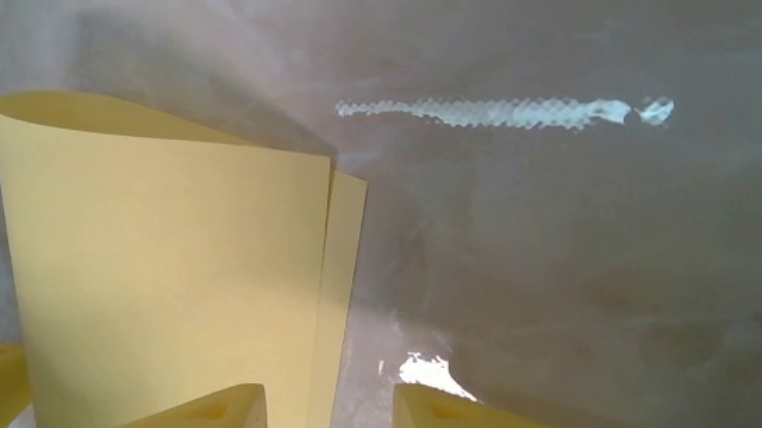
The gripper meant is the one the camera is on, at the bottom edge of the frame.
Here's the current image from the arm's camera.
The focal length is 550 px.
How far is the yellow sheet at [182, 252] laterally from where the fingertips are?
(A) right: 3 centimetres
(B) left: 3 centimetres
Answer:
B
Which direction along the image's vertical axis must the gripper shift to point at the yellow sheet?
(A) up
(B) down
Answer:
A
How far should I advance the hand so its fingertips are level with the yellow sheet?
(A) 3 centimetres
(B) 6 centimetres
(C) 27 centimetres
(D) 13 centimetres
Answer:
A
